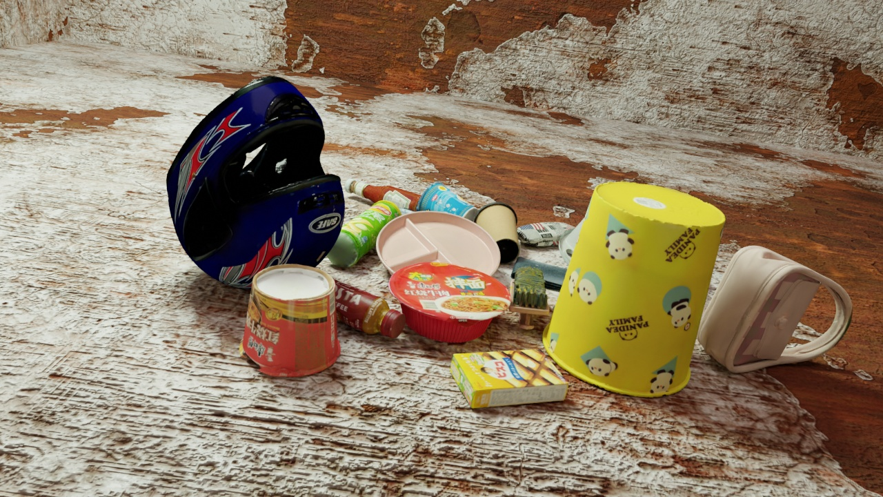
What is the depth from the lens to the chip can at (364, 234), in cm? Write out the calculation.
Opposite edges: (330, 261), (395, 204)
True span across the line of sight ≈ 16.7 cm
Span in the image = √((395 - 330)² + (261 - 204)²) = 86 px
Focal length ≈ 630 px
Depth = focal length × true span / span in the image = 630 × 16.7 / 86 = 122.3 cm
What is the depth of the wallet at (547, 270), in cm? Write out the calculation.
Opposite edges: (513, 267), (563, 280)
True span across the line of sight ≈ 10.0 cm
Span in the image = √((563 - 513)² + (280 - 267)²) = 52 px
Depth = focal length × true span / span in the image = 630 × 10.0 / 52 = 121.2 cm
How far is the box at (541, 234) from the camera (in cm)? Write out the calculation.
Opposite edges: (516, 231), (573, 228)
True span across the line of sight ≈ 12.6 cm
Span in the image = √((573 - 516)² + (231 - 228)²) = 57 px
Depth = focal length × true span / span in the image = 630 × 12.6 / 57 = 139.3 cm
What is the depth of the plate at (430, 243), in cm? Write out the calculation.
Opposite edges: (375, 247), (499, 248)
True span across the line of sight ≈ 22.8 cm
Span in the image = √((499 - 375)² + (248 - 247)²) = 124 px
Depth = focal length × true span / span in the image = 630 × 22.8 / 124 = 115.8 cm
